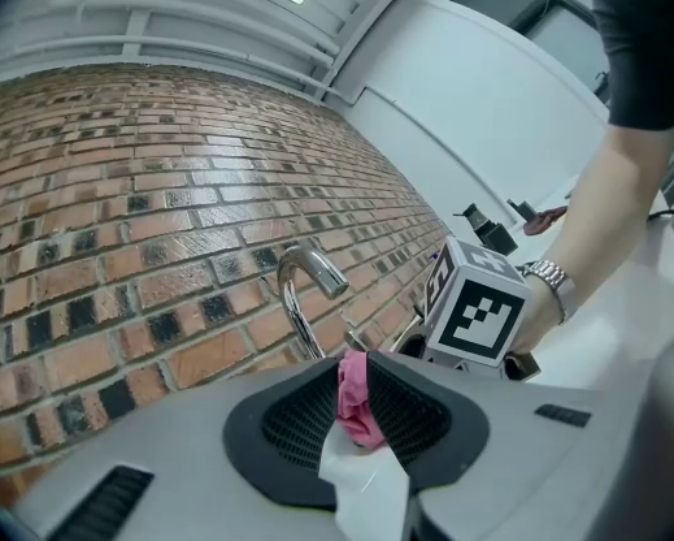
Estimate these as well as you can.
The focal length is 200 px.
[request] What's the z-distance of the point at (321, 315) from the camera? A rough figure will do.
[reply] Roughly 37 centimetres
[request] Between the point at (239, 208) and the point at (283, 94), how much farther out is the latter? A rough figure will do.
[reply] Roughly 66 centimetres
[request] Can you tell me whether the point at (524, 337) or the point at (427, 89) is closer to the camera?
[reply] The point at (524, 337)
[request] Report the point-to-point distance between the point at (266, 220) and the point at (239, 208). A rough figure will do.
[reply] Roughly 6 centimetres
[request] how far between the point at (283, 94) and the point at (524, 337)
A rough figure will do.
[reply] Roughly 166 centimetres
